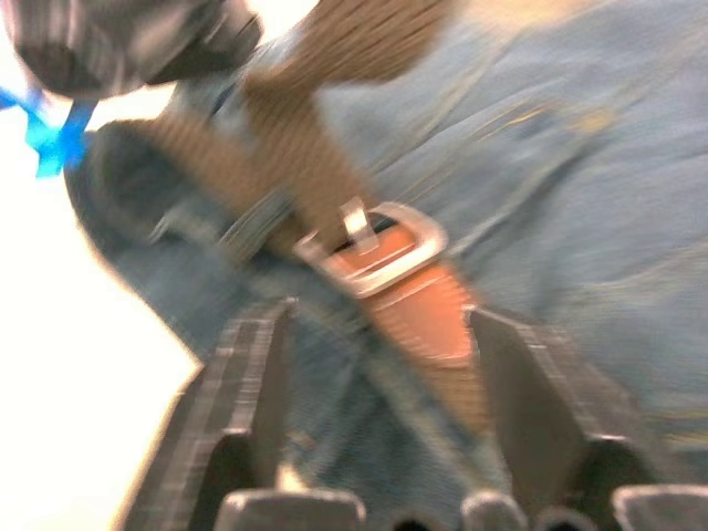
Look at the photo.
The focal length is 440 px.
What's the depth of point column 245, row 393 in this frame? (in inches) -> 2.5
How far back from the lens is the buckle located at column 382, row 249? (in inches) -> 6.2
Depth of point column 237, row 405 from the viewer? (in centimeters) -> 6.1
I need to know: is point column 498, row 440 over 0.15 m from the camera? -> No
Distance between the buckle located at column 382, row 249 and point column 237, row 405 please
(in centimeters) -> 10.5
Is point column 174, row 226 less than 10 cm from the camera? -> No
